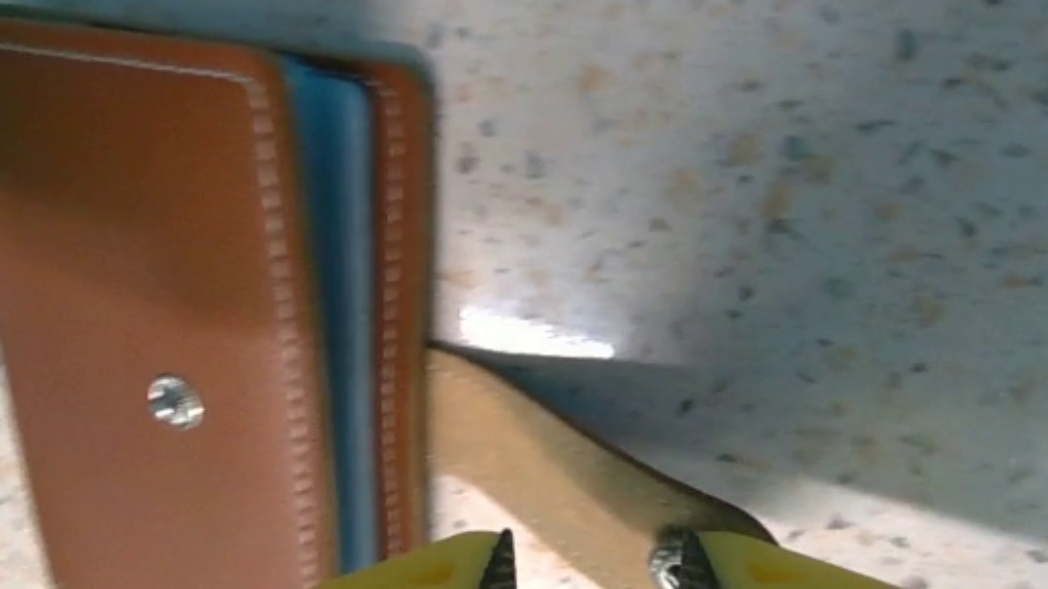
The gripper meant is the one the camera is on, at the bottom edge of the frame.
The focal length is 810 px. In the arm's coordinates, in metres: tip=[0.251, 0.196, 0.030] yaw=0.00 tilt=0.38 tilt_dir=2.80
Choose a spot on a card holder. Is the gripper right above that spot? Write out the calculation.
Card holder: pixel (202, 228)
Where the gripper would land: (633, 505)
Gap right in the picture ≈ -0.053 m
Gap up in the picture ≈ 0.036 m
Picture right, in the arm's axes = (cos(yaw), sin(yaw)) = (cos(0.00), sin(0.00)) = (1.000, 0.000)
Picture up, in the arm's axes = (-sin(yaw), cos(yaw)) = (0.000, 1.000)
Move = gap right * picture right + gap up * picture up = -0.053 * (1.000, 0.000) + 0.036 * (0.000, 1.000) = (-0.053, 0.036) m
Target = tip + move = (0.251, 0.196) + (-0.053, 0.036) = (0.198, 0.232) m
Distance to move = sqrt((-0.053)^2 + 0.036^2) = 0.064 m
Lined up (within 0.02 m)? 0.064 >= 0.02, so no
